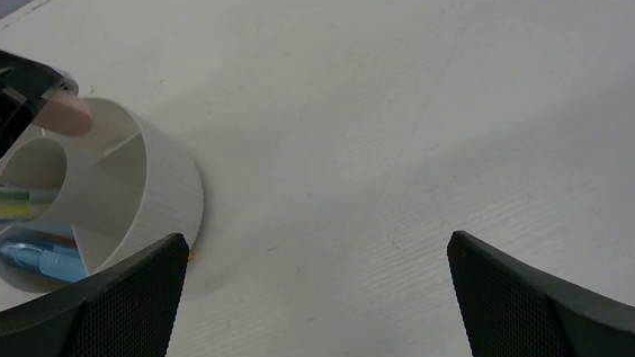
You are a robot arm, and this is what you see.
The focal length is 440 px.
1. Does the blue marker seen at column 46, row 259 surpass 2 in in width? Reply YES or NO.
NO
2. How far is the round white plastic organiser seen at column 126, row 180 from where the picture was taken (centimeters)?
That's 32.7 cm.
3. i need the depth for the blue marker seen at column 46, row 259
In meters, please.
About 0.314 m.
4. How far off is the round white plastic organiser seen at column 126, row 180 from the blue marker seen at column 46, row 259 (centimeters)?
About 7.8 cm apart.
